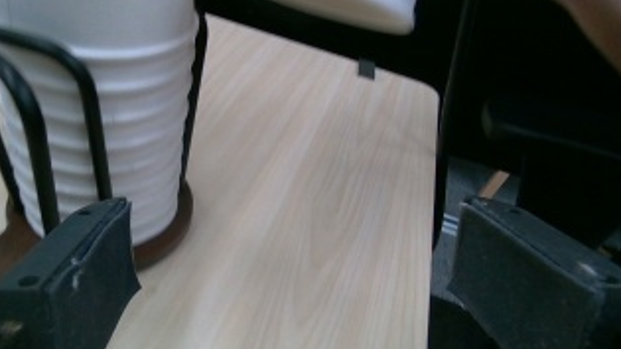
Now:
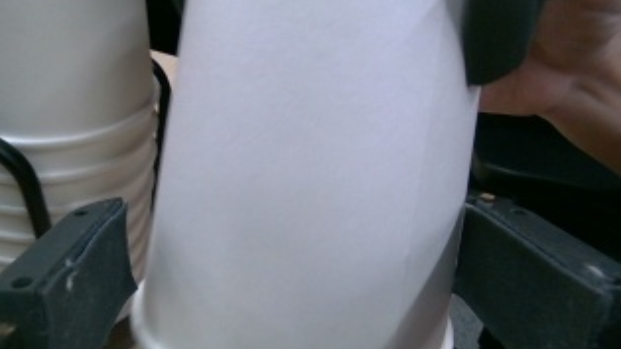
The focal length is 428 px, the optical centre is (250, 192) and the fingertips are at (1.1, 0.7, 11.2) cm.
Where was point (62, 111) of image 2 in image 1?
[120, 28]
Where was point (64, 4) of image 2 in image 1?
out of view
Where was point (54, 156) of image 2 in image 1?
[112, 70]
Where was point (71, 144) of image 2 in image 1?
[127, 60]
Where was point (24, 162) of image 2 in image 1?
[87, 75]
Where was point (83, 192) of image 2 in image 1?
[132, 107]
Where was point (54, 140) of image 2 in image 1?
[112, 55]
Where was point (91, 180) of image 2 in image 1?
[140, 97]
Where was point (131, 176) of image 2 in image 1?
[171, 95]
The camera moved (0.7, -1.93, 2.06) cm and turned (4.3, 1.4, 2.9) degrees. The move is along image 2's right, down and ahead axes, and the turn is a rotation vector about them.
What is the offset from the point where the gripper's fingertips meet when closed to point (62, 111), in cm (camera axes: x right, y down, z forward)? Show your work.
Same point in image 1: (120, 28)
Lens distortion: small
With the camera's turn undone = (120, 28) rotated by (-4.3, -1.4, -2.9) degrees = (105, 70)
Disparity in x = 105 − 62 = 43 px
Pixels from centre = 105 − 250 = -145 px
Depth = (focal length × move right − pixels from centre × move ahead) / disparity = (428 × 0.7 − (-145) × 2.06) / 43 = (299.6 − (-298.7)) / 43 = 598.3 / 43 = 13.9 cm
Right of the camera = (x − centre x) × depth / focal length = (62 − 250) × 13.9 / 428 = -6.1 cm
Down from the camera = (y − centre y) × depth / focal length = (111 − 192) × 13.9 / 428 = -2.6 cm
Offset = (right, down, depth) − fingertips = (-6.1, -2.6, 13.9) − (1.1, 0.7, 11.2) = (-7.2, -3.3, 2.7) cm
Between the fingers? no
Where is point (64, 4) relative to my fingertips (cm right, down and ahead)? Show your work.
Same point in image 1: out of view, so can't triangulate
Estimated depth ≈ 12.3 cm
Right of the camera = (x − centre x) × depth / focal length = (64 − 250) × 12.3 / 428 = -5.3 cm
Down from the camera = (y − centre y) × depth / focal length = (4 − 192) × 12.3 / 428 = -5.4 cm
Offset = (right, down, depth) − fingertips = (-5.3, -5.4, 12.3) − (1.1, 0.7, 11.2) = (-6.4, -6.1, 1.1) cm
Between the fingers? no
